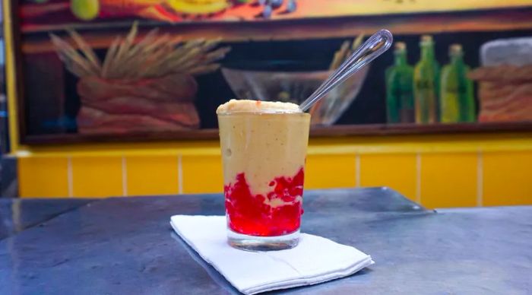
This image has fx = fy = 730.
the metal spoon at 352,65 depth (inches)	24.6
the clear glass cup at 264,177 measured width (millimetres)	67
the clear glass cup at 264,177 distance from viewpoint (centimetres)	61.4
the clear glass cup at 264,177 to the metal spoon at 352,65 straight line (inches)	4.8
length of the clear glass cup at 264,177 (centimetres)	11.7
